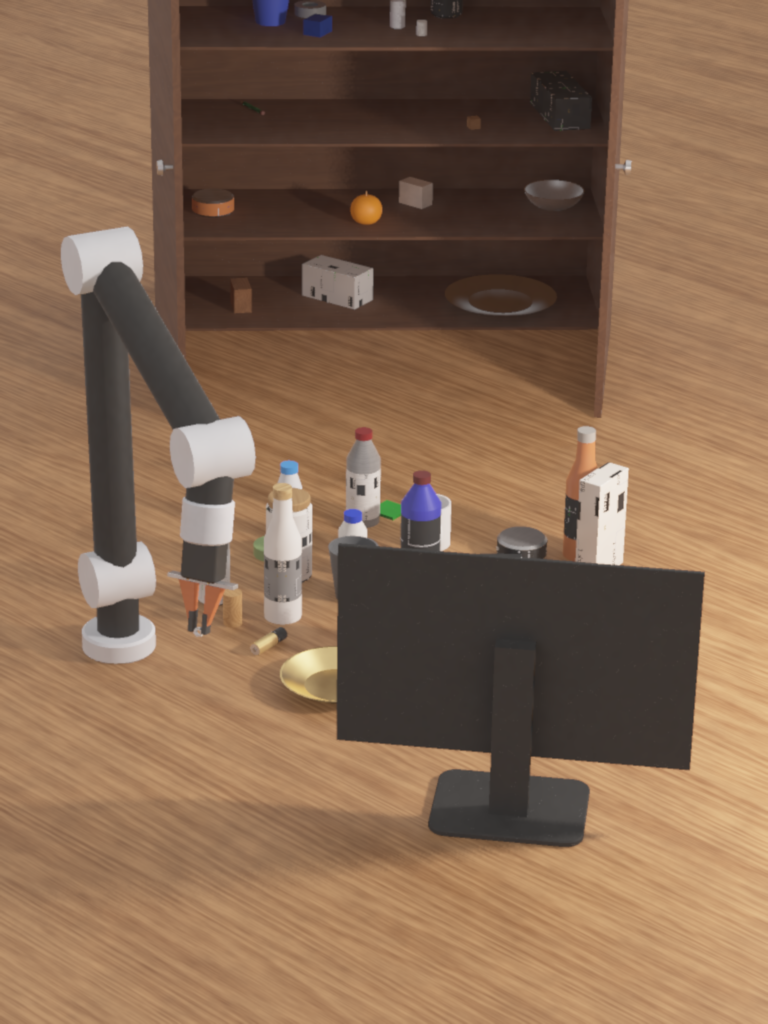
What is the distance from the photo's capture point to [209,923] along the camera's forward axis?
3.590m

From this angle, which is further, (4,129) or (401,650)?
(4,129)

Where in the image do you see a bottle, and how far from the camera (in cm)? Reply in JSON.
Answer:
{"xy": [421, 515], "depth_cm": 444.7}

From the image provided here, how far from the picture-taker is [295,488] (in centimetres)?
444.9

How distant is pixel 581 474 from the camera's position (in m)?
4.491

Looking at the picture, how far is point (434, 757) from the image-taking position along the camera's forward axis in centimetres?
397.9

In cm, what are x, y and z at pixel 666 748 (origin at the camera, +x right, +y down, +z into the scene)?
(39.5, 33.0, 376.6)

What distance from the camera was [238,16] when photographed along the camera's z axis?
17.671 feet

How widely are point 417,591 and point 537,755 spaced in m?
0.302

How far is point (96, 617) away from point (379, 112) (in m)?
1.607

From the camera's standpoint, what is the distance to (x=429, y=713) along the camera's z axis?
379.6 cm

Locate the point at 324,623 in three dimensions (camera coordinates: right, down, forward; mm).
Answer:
(-96, 180, 4345)

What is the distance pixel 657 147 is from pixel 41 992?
11.846 feet

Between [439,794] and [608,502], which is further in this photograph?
[608,502]

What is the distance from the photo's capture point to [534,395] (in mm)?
5182

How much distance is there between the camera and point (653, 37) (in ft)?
24.261

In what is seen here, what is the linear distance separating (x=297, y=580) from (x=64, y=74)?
3043 mm

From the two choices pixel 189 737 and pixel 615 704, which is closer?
pixel 615 704
